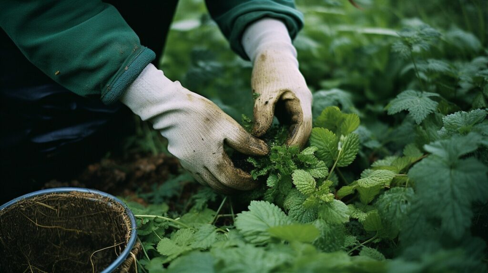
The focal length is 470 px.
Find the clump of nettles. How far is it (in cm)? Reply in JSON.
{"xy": [310, 170], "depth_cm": 58.1}
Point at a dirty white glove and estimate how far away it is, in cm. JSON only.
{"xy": [194, 129], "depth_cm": 59.1}
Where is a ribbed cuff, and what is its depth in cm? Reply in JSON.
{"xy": [127, 75], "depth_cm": 57.4}
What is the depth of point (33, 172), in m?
0.705
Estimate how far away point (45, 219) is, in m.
0.593
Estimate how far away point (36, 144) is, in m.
0.692
